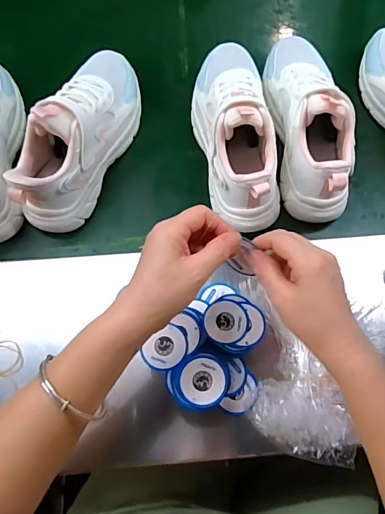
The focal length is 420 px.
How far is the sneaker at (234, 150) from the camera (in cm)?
53.3
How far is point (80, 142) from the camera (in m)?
0.489
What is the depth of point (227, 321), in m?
0.448
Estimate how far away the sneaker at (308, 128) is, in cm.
53.6
